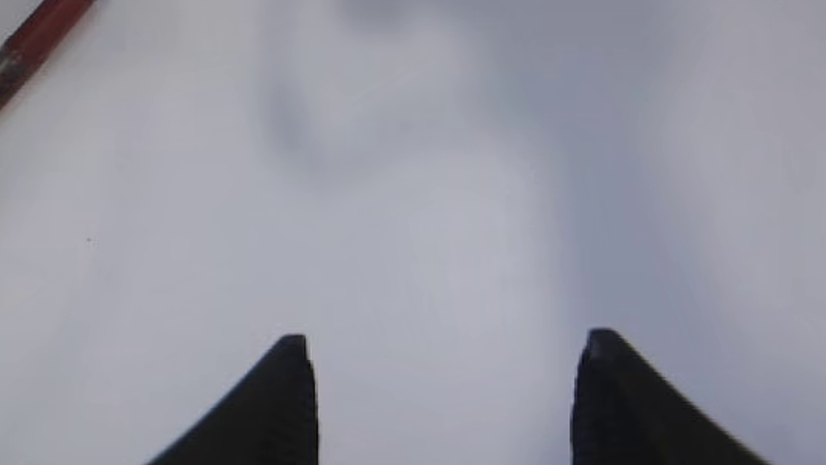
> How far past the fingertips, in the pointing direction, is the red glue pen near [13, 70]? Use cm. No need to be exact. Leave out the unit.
18
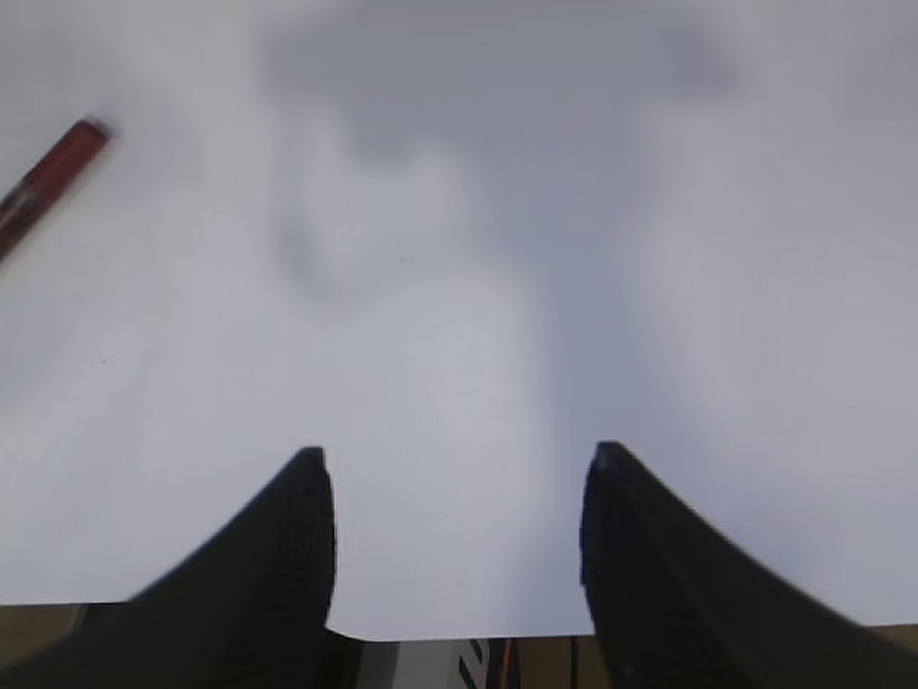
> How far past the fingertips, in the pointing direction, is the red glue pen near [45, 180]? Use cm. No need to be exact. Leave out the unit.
17
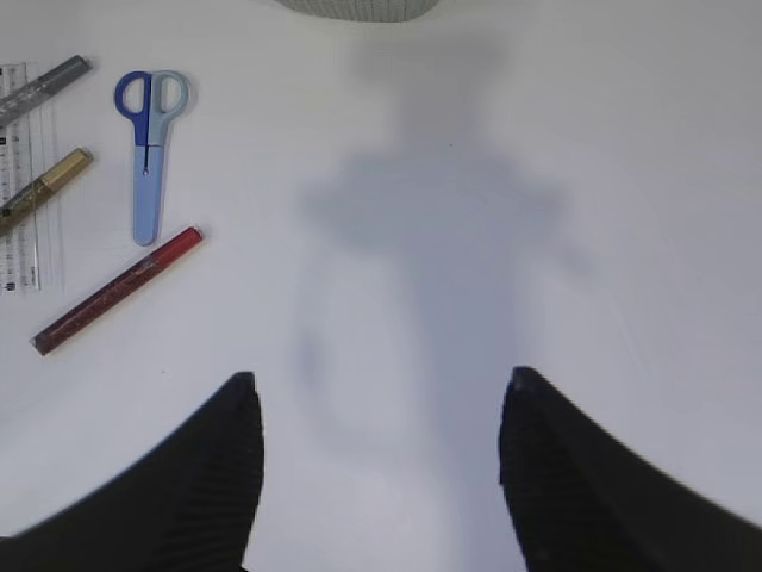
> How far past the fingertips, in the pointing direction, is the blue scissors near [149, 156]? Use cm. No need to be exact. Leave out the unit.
31
